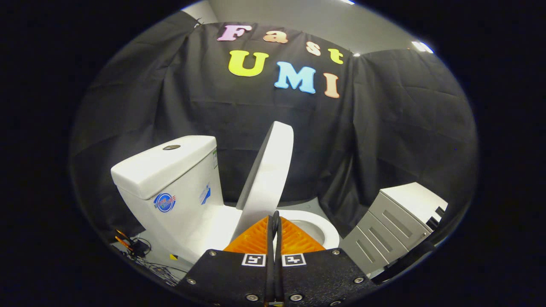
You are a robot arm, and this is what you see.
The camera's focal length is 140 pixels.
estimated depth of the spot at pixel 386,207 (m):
0.394
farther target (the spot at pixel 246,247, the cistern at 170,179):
cistern at 170,179
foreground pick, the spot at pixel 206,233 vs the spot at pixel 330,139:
spot at pixel 206,233
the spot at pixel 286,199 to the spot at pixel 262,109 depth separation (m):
0.324
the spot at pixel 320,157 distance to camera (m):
1.248
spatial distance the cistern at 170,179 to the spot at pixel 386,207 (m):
0.722
